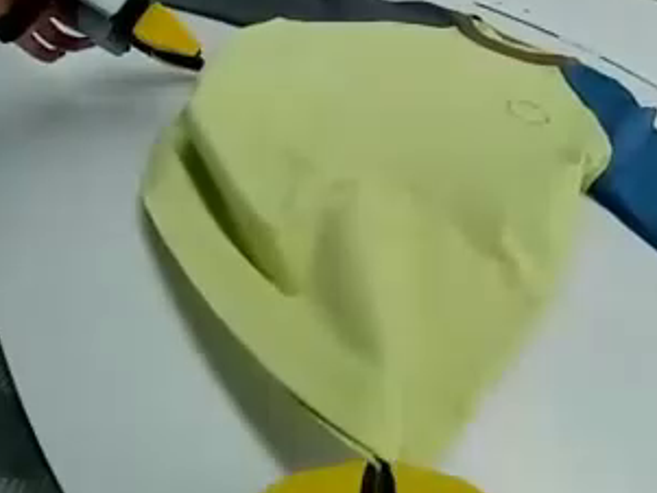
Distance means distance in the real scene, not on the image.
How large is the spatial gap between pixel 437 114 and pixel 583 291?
0.15m

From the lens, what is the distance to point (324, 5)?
0.46m

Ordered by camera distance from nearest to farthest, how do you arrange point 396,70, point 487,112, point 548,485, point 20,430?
1. point 548,485
2. point 20,430
3. point 487,112
4. point 396,70

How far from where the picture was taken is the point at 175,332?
0.639ft

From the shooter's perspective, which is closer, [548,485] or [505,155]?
[548,485]

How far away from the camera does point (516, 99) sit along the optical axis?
31.3 cm

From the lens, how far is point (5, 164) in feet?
0.95

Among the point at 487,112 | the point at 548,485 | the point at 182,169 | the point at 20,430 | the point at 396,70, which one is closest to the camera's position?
the point at 548,485

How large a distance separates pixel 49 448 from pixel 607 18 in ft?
2.38

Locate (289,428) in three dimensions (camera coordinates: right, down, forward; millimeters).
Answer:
(-16, 69, 164)

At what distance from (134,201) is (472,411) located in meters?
0.21

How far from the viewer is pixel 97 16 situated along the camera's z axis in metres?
0.27

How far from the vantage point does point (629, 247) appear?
0.22m

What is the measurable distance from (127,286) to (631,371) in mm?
242

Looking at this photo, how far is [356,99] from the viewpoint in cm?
30.6

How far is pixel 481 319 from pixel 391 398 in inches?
2.37

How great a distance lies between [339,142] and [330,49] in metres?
0.14

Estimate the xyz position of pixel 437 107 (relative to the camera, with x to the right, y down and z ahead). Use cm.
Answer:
(7.4, -9.6, 30.1)

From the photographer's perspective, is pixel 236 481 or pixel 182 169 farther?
pixel 182 169

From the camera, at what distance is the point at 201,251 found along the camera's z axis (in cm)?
21.5

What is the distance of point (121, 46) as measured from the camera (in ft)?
0.94

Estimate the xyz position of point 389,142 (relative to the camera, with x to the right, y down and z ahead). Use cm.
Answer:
(3.6, -6.2, 27.0)
